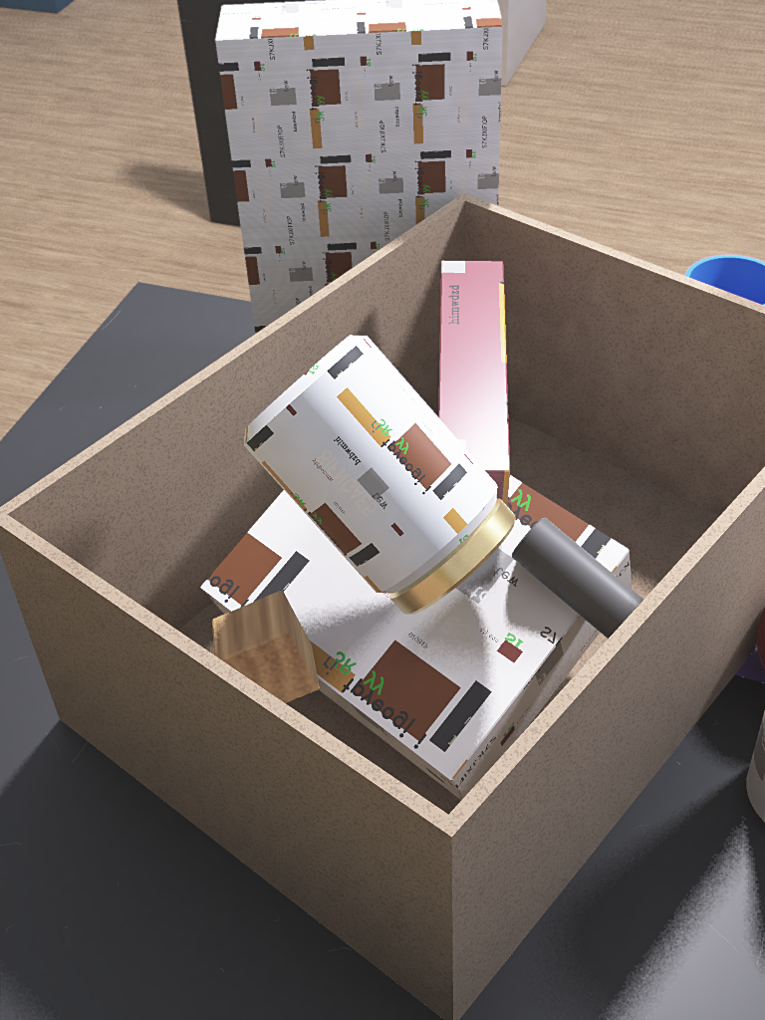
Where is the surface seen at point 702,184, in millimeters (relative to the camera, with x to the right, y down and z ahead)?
(685, -696, 2706)

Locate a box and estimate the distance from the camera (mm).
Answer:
(353,129), 828 mm

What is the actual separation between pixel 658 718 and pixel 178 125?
103.54 inches

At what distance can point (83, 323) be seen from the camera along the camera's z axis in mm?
2428

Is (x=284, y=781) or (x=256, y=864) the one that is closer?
(x=284, y=781)

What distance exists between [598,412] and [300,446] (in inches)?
13.21

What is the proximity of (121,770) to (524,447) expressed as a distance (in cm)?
37.2

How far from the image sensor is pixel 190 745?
2.093 feet

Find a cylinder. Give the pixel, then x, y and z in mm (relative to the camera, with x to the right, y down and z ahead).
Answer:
(576, 577), at (102, 35, 665)

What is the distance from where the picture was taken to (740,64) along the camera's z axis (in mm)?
3118

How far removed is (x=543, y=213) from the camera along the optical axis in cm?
264.8

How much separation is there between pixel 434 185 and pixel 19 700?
432mm

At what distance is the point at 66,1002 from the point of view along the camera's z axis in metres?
0.64

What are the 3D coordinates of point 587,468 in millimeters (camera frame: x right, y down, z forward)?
(146, -29, 902)

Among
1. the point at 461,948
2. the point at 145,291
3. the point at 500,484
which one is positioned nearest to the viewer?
the point at 461,948

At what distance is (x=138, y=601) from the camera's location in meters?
0.76

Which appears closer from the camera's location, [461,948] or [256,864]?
[461,948]

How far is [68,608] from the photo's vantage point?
2.110ft

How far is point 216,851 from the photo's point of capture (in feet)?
2.28
